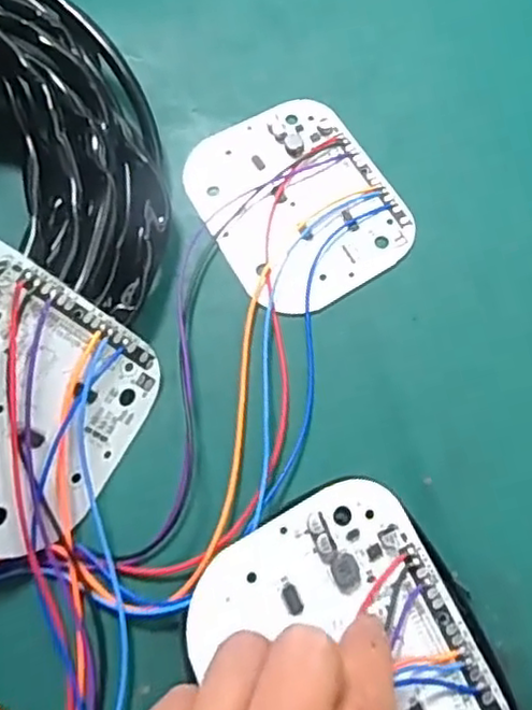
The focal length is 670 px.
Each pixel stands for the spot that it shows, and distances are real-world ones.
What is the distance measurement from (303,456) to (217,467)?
1.30 inches

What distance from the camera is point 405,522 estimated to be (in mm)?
259

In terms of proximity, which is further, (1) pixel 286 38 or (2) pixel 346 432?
(1) pixel 286 38

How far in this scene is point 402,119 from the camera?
32.2 cm

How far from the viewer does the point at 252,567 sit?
0.853 ft

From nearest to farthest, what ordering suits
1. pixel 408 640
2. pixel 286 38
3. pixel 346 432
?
1. pixel 408 640
2. pixel 346 432
3. pixel 286 38

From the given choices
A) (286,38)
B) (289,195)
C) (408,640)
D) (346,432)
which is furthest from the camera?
(286,38)

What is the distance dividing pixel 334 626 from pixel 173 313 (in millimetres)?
132

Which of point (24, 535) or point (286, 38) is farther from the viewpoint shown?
point (286, 38)

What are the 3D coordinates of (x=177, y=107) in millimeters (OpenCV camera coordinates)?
(-44, -125, 325)

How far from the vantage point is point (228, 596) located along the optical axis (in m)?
0.26

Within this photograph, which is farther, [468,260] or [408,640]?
[468,260]

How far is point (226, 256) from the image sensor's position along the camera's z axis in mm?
303

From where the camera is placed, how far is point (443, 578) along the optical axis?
0.26m

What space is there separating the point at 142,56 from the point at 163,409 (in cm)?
18.1

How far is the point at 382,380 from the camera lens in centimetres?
28.4

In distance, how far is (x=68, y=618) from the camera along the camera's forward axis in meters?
0.27

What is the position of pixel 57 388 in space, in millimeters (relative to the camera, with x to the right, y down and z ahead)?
(-72, 8, 263)

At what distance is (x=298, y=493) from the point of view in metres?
0.27

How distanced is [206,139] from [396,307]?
0.409 feet

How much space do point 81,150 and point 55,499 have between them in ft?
0.44

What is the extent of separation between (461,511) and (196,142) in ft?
0.67

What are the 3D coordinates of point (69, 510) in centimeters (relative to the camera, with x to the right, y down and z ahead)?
(-6.7, 5.0, 27.3)
